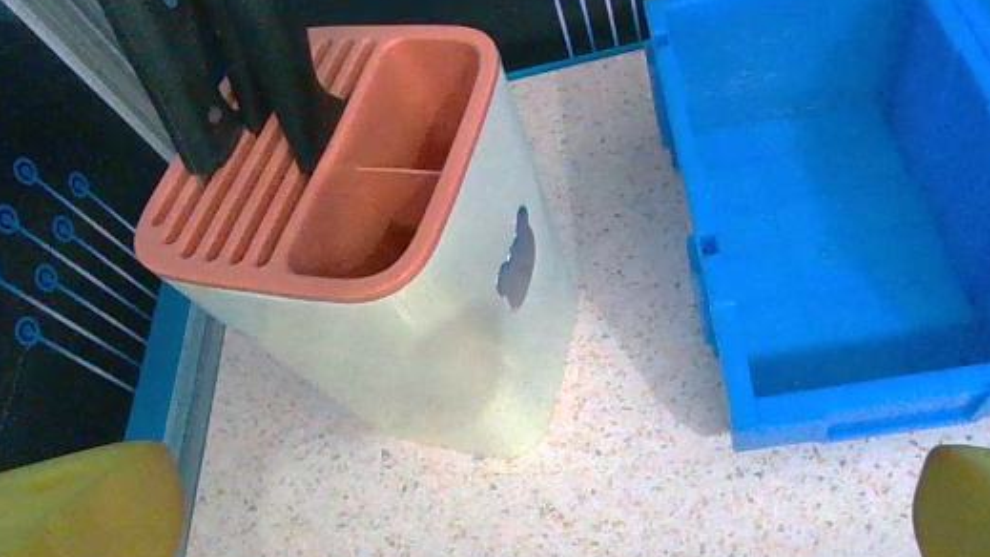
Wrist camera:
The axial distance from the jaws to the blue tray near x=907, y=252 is 30 cm.
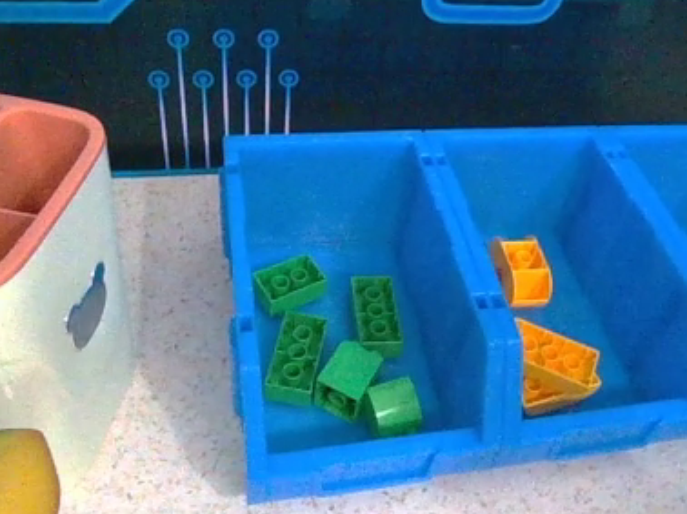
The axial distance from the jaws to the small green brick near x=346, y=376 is 30 cm.
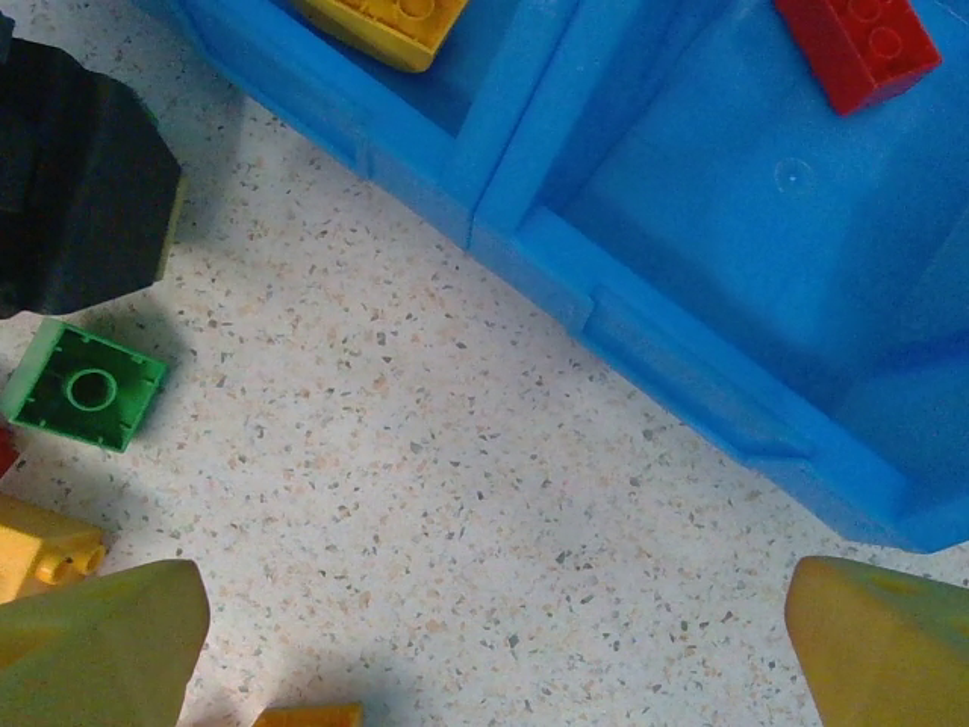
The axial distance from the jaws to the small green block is 9 cm.
